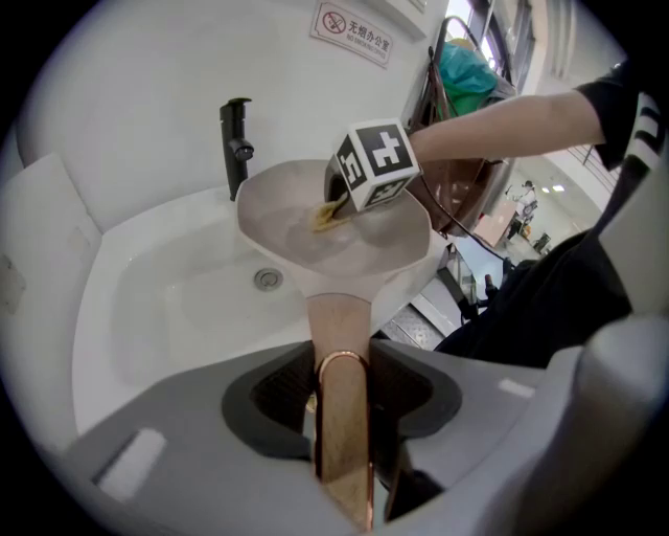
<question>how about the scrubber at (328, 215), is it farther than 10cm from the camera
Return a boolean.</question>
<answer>True</answer>
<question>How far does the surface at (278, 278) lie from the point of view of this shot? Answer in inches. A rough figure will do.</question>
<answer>~13in</answer>
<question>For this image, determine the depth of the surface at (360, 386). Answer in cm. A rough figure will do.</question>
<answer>~8cm</answer>
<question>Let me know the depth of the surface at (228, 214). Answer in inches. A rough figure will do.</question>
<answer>~10in</answer>
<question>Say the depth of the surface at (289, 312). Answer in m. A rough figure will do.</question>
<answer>~0.29m</answer>
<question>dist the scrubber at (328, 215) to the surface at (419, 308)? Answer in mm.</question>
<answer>~826mm</answer>
